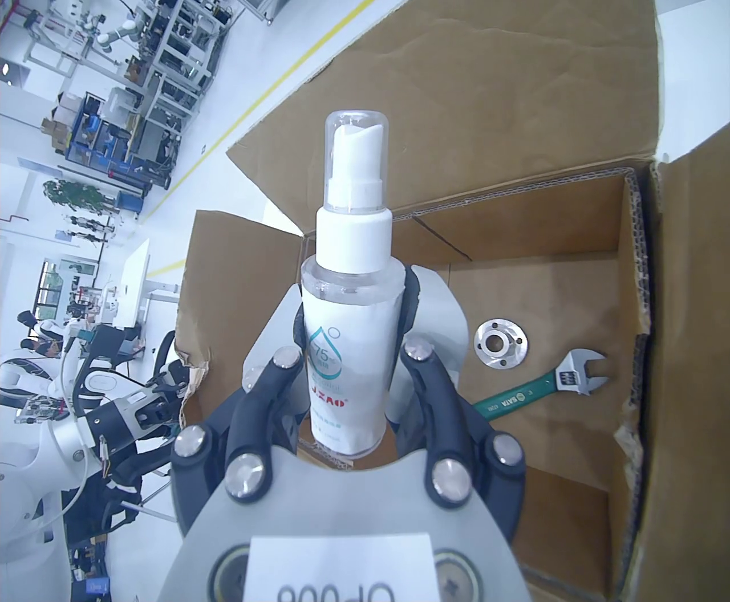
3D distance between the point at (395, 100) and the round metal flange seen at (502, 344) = 11 inches
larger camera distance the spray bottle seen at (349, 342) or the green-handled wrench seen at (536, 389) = The green-handled wrench
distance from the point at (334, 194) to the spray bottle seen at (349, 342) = 2 inches
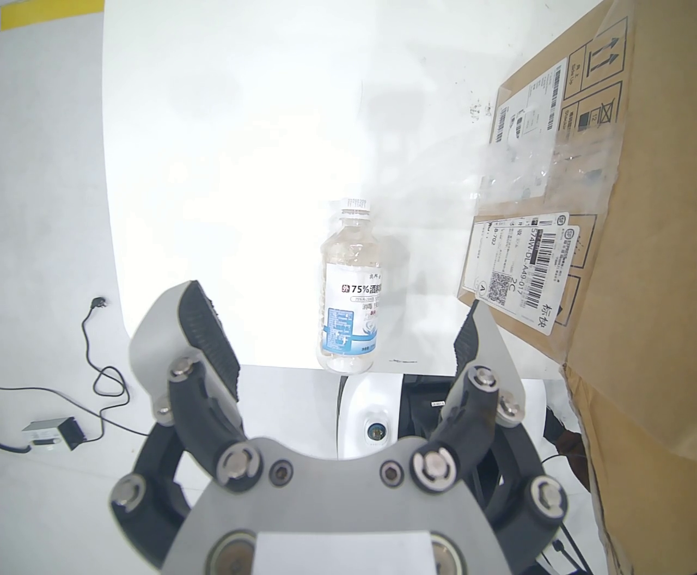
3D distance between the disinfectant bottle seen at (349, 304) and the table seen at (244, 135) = 8 inches
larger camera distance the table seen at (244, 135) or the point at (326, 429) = The point at (326, 429)
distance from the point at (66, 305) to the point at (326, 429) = 44 inches
